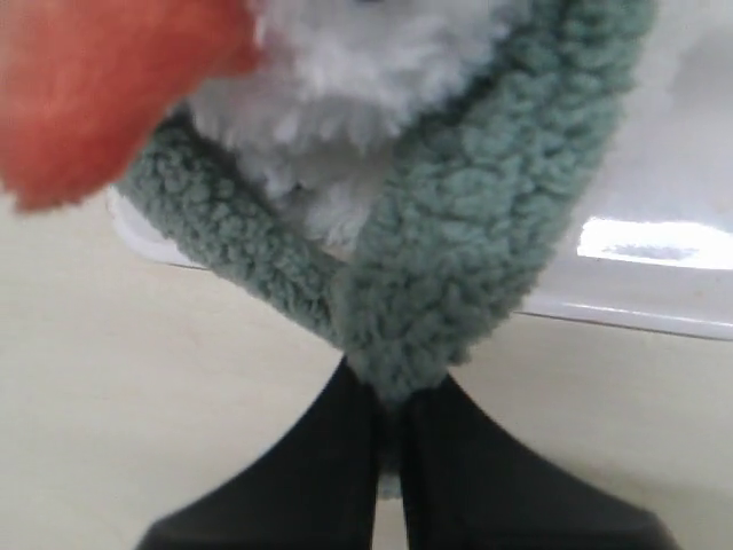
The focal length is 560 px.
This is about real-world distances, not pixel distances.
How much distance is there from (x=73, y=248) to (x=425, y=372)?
219 mm

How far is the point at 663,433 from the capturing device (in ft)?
0.581

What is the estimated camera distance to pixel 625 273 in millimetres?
185

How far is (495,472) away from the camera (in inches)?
2.64

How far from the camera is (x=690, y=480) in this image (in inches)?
6.82

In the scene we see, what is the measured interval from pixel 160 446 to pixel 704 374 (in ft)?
0.660

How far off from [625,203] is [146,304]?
0.632ft

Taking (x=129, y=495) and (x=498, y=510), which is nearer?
(x=498, y=510)

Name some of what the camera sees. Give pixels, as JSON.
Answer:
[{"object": "scarf", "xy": [458, 253]}]

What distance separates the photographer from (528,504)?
0.191 ft

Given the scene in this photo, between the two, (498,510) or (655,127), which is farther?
(655,127)

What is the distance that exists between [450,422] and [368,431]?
0.012 metres

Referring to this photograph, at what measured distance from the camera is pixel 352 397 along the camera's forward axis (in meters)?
0.091

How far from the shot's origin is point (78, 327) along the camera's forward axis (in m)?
0.255

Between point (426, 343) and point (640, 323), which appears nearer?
point (426, 343)

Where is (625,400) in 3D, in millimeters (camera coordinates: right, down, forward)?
(83, 47, 181)

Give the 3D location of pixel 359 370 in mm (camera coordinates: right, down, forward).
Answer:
(-1, 21, 99)

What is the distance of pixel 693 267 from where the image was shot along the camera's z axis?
179 mm
